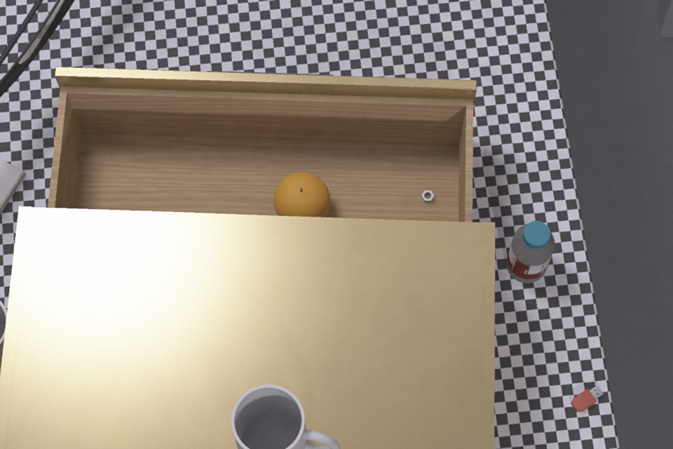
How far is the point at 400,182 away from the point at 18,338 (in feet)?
1.67

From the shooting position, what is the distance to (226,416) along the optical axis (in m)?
1.65

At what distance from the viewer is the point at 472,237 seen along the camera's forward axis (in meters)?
1.72

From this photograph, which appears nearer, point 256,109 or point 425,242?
point 425,242

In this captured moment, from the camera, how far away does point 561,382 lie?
184.5 cm

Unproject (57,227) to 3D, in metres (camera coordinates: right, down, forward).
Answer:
(-0.306, 0.003, 1.723)

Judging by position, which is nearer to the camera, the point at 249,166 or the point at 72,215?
the point at 72,215

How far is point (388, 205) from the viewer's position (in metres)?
1.91

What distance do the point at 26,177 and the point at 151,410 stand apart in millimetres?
423

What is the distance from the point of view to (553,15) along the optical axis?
2.89 meters

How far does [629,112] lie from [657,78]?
0.09 m

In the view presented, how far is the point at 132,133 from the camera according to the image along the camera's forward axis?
193.2 centimetres

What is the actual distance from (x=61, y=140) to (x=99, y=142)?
0.431 feet

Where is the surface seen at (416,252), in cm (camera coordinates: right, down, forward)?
(8.7, 3.1, 171.1)

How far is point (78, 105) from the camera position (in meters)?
1.86

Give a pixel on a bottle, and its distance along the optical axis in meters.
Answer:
[530,252], 1.805 meters

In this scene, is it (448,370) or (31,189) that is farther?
(31,189)

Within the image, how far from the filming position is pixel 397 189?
6.272 ft
